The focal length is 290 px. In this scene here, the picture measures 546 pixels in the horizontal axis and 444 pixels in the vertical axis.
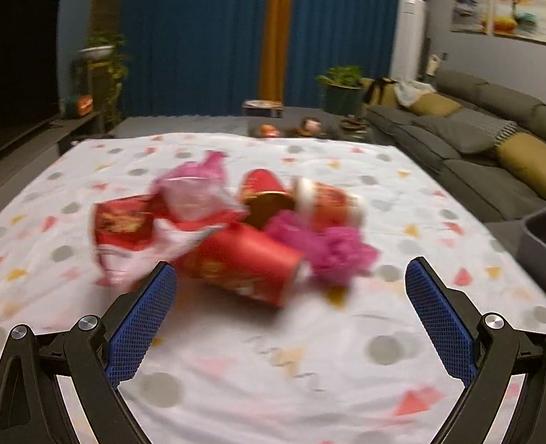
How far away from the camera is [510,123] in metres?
1.408

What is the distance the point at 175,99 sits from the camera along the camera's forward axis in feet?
9.561

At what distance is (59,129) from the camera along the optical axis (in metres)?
1.380

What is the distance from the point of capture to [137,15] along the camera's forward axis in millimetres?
2291

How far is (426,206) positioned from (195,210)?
358 millimetres

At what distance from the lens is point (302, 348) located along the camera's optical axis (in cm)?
21.5

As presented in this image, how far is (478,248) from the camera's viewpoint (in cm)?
32.2

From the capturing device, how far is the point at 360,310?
0.247 m

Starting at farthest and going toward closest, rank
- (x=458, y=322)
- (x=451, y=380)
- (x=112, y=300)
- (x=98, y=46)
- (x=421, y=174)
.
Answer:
(x=98, y=46) > (x=421, y=174) > (x=112, y=300) > (x=451, y=380) > (x=458, y=322)

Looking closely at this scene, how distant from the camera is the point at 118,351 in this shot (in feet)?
0.221

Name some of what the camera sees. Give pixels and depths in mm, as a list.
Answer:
- patterned white tablecloth (248, 379): 189 mm
- red wrapper (124, 229): 210 mm

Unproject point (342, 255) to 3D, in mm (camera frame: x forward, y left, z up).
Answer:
(252, -62, -31)

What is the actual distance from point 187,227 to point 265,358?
121mm

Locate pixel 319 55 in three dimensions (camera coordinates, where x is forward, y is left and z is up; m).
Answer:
(2.813, -0.512, 1.870)

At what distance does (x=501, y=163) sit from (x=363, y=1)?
2.476 m

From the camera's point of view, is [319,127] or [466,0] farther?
[466,0]

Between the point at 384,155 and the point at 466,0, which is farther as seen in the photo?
the point at 466,0

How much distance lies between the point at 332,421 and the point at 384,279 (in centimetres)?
16.3
